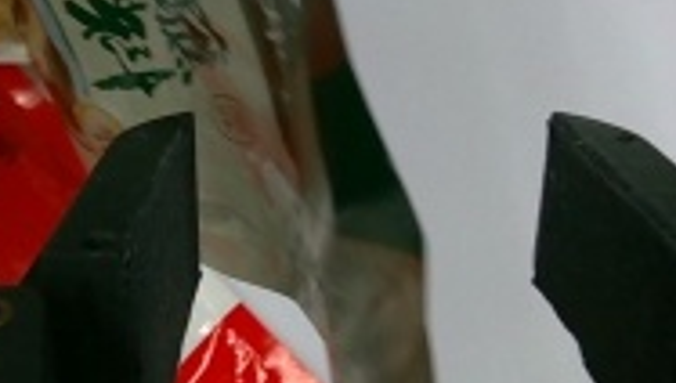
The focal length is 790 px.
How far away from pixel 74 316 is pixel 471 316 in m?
0.262

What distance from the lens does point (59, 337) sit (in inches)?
2.73

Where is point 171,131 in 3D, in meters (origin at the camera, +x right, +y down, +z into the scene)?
(-0.019, -0.007, 0.091)

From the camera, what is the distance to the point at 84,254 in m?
0.068

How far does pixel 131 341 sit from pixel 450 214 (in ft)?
0.834

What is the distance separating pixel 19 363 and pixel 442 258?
0.263 m

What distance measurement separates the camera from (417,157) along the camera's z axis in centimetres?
31.4

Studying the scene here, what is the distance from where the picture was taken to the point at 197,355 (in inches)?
10.79

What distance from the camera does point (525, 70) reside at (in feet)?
1.105

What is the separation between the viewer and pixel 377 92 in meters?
0.310

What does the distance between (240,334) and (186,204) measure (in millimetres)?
195

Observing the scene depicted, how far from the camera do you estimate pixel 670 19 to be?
1.211ft

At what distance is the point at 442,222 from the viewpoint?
0.315 m

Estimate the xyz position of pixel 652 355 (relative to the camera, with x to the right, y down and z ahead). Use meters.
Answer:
(0.029, 0.015, 0.076)

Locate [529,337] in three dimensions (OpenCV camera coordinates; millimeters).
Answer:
(77, 58, 326)

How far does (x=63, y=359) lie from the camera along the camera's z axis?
70 mm
